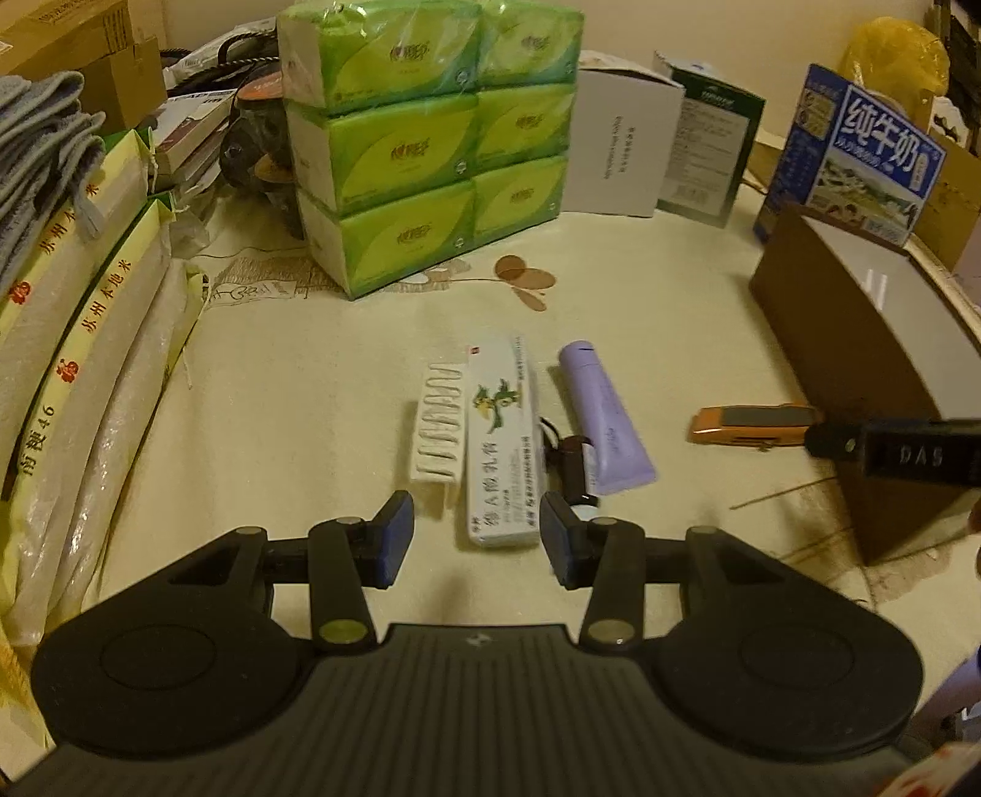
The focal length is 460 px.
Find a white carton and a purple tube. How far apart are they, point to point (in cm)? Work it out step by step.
White carton: at (506, 480), depth ~ 24.3 cm
Purple tube: at (625, 466), depth ~ 28.2 cm
Offset in the image plane ~ 8.0 cm
Depth offset = 28.2 - 24.3 = 3.9 cm
Straight-line distance = sqrt(offset in the image plane**2 + depth offset**2) = sqrt(8.0**2 + 3.9**2) = 8.9 cm
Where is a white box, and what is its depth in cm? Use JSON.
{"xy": [628, 109], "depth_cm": 41.3}
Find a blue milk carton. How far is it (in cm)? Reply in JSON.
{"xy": [832, 162], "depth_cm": 37.5}
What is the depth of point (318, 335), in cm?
35.3
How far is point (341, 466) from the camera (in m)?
0.278
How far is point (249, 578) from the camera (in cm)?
7.2
